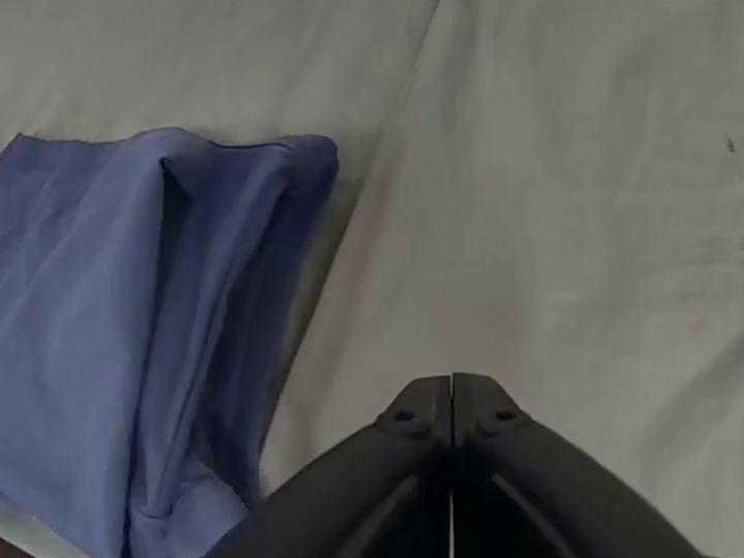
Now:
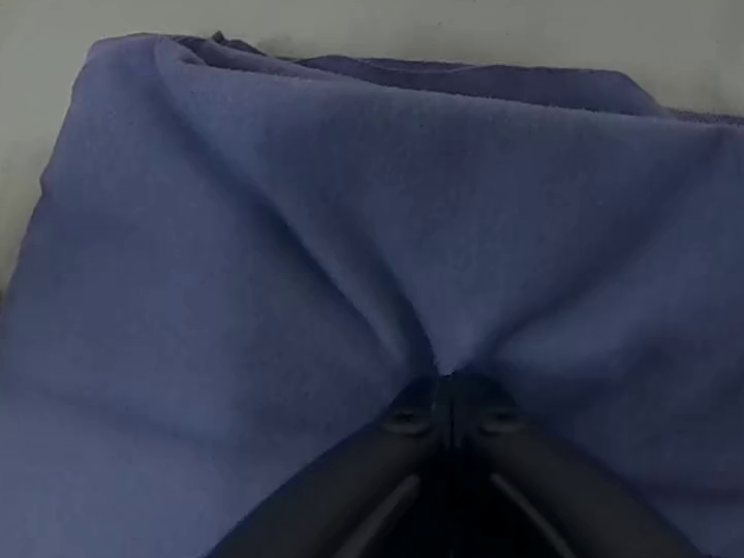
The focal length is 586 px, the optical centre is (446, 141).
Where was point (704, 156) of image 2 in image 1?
[235, 160]
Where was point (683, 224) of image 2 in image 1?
[224, 195]
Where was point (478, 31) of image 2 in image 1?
[161, 116]
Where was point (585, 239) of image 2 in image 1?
[178, 208]
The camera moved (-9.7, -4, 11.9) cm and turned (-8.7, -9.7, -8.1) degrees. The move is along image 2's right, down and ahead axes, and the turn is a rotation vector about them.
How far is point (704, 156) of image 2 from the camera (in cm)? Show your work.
In image 1: (235, 160)
Lens distortion: too large to triangulate
Estimated depth ≈ 11.5 cm
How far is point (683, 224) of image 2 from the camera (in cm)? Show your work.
In image 1: (224, 195)
Lens distortion: too large to triangulate
Estimated depth ≈ 11.3 cm
